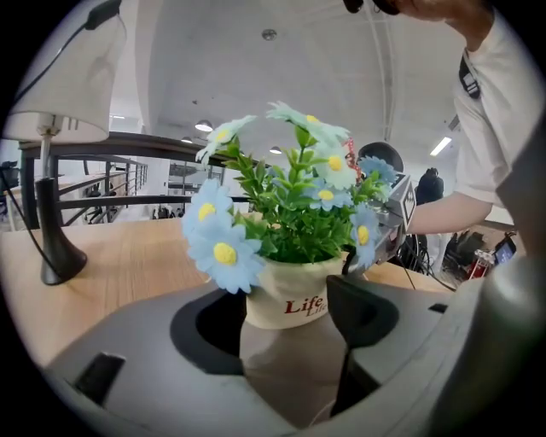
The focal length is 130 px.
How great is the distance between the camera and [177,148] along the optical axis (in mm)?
382

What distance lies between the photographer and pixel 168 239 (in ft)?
0.744

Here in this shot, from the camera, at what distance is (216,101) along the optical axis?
2.945 m

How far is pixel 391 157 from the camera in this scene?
37.8cm
